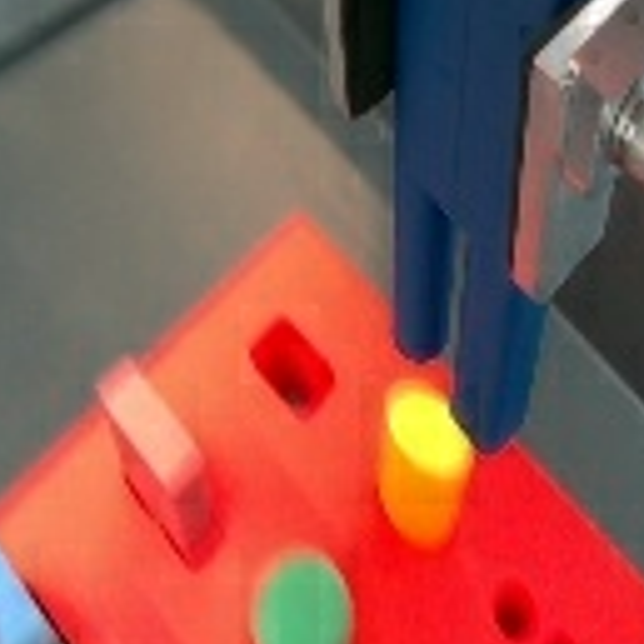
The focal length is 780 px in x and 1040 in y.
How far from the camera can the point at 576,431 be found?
40.3cm

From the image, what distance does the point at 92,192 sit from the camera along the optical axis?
468 mm

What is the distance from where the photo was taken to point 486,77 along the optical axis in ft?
0.430

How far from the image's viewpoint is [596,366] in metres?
0.420

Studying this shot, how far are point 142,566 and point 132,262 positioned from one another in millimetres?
161

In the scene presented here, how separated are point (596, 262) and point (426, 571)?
16.6cm

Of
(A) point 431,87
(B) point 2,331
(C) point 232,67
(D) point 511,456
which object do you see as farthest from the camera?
(C) point 232,67

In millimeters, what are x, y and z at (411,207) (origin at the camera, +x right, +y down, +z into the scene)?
(21, -19, 174)

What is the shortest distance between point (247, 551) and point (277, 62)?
0.272 metres

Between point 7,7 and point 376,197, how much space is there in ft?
0.806

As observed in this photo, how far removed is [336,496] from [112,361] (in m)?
0.148

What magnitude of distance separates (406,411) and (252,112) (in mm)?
246

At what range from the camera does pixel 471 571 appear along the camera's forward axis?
0.322 metres

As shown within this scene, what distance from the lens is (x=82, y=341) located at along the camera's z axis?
426 mm

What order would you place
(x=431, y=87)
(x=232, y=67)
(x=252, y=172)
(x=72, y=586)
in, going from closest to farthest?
(x=431, y=87) → (x=72, y=586) → (x=252, y=172) → (x=232, y=67)

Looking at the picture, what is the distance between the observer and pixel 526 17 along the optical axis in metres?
0.117

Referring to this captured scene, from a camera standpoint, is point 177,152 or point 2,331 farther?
point 177,152

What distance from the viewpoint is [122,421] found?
0.294 meters

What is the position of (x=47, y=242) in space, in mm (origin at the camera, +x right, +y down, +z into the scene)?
(-150, -33, 453)

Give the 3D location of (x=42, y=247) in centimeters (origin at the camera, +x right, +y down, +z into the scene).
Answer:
(-15.2, -3.1, 45.1)

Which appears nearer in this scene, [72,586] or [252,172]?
[72,586]

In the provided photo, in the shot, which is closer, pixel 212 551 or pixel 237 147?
pixel 212 551

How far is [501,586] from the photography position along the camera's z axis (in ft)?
1.050
